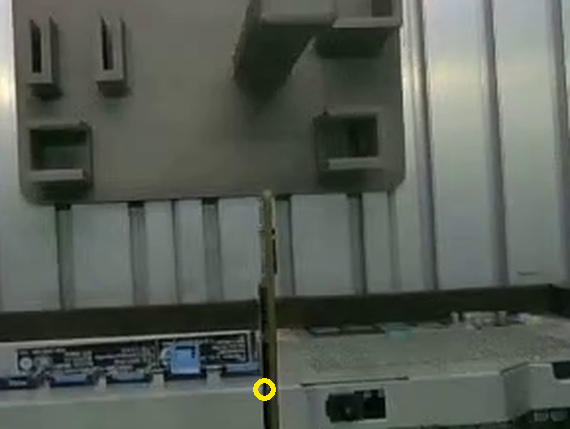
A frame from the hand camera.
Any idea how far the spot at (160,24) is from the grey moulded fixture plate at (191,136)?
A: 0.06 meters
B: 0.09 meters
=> A: 0.06 meters
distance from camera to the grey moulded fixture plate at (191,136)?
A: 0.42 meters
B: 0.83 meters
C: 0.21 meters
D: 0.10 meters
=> A: 0.42 meters
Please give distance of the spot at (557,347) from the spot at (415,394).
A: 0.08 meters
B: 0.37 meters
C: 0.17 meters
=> A: 0.08 meters
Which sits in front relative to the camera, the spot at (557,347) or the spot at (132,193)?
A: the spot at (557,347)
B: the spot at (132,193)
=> A: the spot at (557,347)
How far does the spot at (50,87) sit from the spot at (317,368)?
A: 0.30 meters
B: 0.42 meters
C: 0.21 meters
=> C: 0.21 meters
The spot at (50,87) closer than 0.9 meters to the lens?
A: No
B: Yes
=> B: Yes
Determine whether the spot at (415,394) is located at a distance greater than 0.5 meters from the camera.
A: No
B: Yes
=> A: No
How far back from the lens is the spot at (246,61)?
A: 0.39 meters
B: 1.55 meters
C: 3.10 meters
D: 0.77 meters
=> A: 0.39 meters
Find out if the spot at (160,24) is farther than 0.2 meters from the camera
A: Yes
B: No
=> A: Yes
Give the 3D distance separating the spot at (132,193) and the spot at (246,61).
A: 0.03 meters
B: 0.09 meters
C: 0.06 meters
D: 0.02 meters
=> B: 0.09 meters
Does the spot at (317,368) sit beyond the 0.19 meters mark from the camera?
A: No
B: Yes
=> B: Yes
